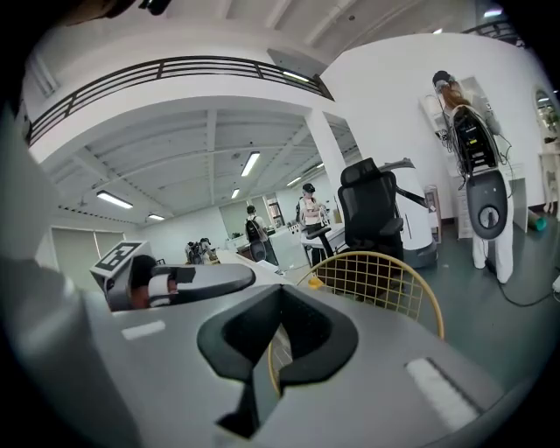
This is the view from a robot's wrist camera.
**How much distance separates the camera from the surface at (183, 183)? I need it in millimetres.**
2927 mm

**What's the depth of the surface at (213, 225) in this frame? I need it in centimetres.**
533.6 cm

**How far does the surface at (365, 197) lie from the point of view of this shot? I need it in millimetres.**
911 mm

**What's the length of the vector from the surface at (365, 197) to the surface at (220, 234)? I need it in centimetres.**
565.9 cm

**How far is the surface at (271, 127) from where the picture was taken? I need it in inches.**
85.7 in

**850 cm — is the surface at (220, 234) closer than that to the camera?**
Yep

